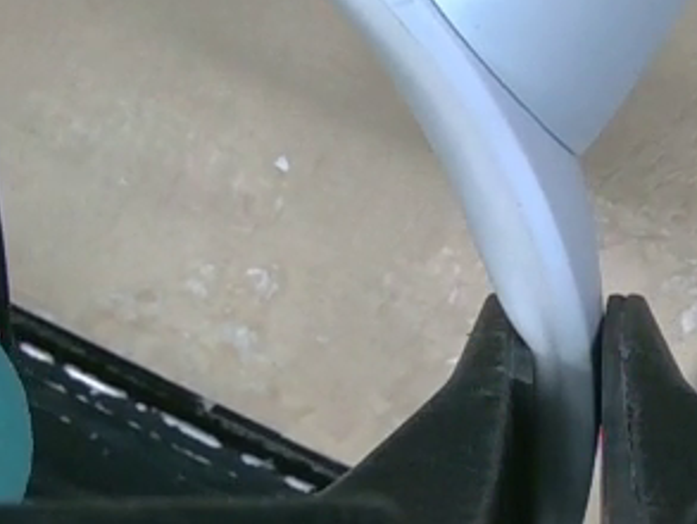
1. Tell me: the spot at (686, 434) or the spot at (151, 294), which is nearer the camera?
the spot at (686, 434)
2. From where this photo was taken, how far away is the spot at (79, 463)?
about 436 mm
3. hey which is further back, the spot at (312, 3) or the spot at (396, 1)
the spot at (312, 3)
4. Could you work out the distance between the spot at (686, 434) and the spot at (396, 1)?
about 51 mm
